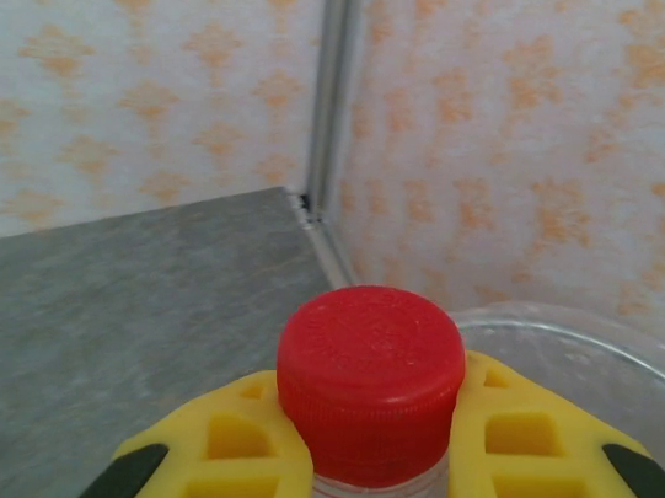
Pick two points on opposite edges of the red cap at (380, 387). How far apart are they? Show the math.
Real span ≈ 2.8 cm
Endpoints: (278, 364), (454, 405)
Apparent span = √((454 - 278)² + (405 - 364)²) = 181 px
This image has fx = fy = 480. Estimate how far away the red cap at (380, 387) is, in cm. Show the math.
Depth = focal length · real span / apparent span = 480 · 2.8 / 181 = 7.4 cm
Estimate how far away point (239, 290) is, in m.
0.559
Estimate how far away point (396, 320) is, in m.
0.085
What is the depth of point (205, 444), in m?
0.063
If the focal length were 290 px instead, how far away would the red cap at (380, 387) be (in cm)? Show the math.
Depth = focal length · real span / apparent span = 290 · 2.8 / 181 = 4.5 cm
